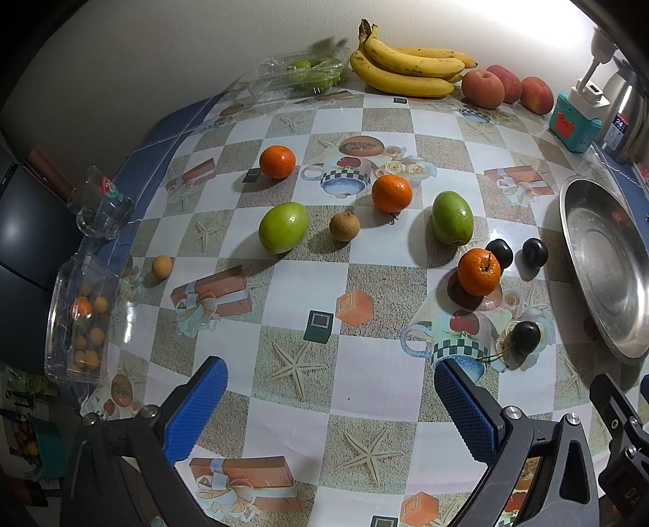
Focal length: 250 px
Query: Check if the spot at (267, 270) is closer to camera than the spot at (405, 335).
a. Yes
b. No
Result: b
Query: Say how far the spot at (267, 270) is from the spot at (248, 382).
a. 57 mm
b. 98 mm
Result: b
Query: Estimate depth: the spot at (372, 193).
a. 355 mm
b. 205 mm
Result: b
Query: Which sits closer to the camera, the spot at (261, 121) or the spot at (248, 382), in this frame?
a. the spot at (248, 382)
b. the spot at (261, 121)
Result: a
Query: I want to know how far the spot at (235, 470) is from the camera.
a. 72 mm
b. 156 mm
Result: b
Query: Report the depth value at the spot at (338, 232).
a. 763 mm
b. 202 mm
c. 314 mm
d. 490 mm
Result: b
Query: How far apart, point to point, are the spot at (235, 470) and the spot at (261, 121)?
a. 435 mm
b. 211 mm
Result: a
